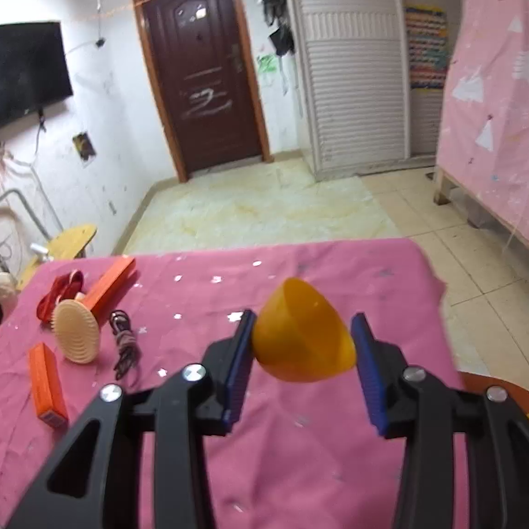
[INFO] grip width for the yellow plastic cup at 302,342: 3.6 centimetres
